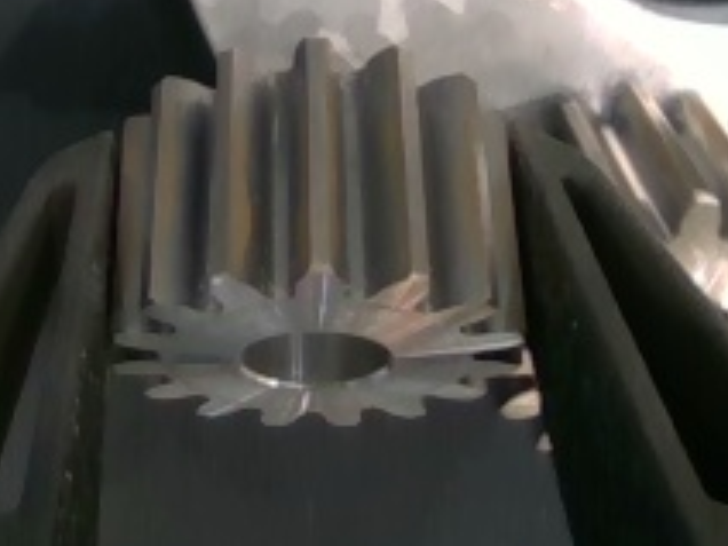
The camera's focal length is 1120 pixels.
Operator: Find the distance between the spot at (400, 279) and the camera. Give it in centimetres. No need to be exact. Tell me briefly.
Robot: Roughly 10 cm.
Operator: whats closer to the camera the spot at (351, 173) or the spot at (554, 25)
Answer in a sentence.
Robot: The spot at (351, 173) is nearer.
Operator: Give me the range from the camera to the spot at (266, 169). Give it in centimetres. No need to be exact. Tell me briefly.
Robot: About 11 cm.
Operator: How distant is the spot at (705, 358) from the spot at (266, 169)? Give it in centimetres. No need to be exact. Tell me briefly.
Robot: ~4 cm
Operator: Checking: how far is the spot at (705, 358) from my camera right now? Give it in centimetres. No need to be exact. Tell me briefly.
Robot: 9 cm.
